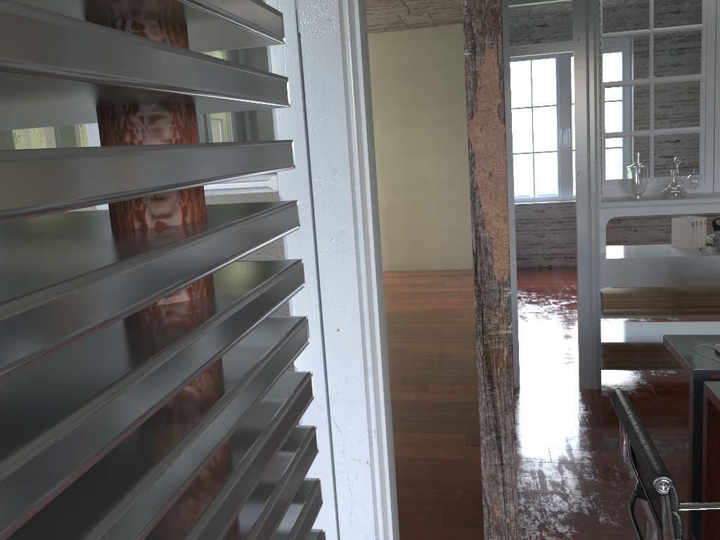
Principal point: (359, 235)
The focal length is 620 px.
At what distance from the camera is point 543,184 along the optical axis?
7664 millimetres

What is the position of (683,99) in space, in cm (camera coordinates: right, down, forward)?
(208, -87, 399)

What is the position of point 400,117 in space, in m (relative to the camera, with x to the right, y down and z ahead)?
(0.50, -1.47, 7.74)

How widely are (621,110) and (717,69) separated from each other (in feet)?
1.97

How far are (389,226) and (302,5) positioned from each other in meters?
6.61

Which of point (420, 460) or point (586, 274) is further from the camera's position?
point (586, 274)

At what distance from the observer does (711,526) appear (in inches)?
90.9

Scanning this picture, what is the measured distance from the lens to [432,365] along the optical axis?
4.63 m

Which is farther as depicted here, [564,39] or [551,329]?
[551,329]

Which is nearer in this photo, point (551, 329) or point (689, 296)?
point (689, 296)

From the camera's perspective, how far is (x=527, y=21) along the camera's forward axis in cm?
381

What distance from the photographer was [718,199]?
146 inches

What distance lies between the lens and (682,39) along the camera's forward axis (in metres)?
3.94

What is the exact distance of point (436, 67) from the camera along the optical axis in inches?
298

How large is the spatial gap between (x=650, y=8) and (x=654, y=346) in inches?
84.3

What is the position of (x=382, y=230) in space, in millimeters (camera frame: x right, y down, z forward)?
(285, -63, 8011)

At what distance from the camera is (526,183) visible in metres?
7.70

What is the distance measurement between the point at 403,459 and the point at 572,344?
2163 mm

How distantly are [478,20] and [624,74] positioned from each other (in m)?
3.37

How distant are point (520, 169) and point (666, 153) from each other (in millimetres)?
3640

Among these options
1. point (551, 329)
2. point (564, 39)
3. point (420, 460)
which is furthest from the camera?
point (551, 329)

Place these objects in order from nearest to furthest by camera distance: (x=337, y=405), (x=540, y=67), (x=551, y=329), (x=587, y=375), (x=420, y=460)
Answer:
1. (x=337, y=405)
2. (x=420, y=460)
3. (x=587, y=375)
4. (x=551, y=329)
5. (x=540, y=67)

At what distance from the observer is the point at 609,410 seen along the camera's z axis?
3.71 meters
